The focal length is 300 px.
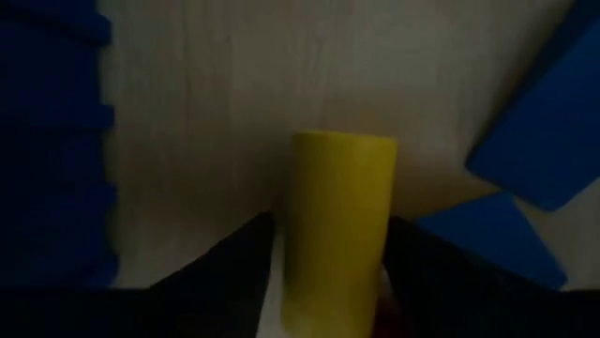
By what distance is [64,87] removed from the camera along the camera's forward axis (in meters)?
0.097

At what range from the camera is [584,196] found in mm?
86

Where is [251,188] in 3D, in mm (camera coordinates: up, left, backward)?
(-6, 17, -105)

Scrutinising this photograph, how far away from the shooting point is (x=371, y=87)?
0.093m

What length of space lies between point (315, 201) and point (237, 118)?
1.61 inches

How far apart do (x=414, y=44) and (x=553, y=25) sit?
36 millimetres

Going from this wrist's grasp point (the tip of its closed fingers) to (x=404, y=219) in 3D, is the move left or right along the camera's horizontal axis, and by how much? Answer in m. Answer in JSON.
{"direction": "right", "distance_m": 0.023}

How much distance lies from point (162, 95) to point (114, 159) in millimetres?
32

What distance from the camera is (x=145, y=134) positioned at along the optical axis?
0.357 ft

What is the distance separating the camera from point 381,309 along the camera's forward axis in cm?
10.2

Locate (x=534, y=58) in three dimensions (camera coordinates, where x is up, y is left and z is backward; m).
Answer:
(0.031, -0.065, -0.084)

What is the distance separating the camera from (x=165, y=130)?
0.107 meters

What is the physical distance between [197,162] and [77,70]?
0.050 m

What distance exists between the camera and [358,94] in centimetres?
9.4

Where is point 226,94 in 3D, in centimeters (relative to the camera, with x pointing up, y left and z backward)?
(2.6, 2.5, -10.2)

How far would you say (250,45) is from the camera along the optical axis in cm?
9.8

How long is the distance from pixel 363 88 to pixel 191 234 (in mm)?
79

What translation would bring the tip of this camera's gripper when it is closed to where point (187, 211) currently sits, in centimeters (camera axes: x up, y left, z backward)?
(0.4, 5.2, -0.1)

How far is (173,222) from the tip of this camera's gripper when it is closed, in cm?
5.8

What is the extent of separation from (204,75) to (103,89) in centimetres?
4.0

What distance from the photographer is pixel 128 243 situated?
117 millimetres

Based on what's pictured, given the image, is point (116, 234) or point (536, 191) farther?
point (116, 234)

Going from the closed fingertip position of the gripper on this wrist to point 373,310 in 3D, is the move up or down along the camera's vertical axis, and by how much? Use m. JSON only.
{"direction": "down", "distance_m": 0.022}

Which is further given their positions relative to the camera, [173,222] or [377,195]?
[173,222]

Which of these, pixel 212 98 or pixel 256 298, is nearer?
pixel 256 298
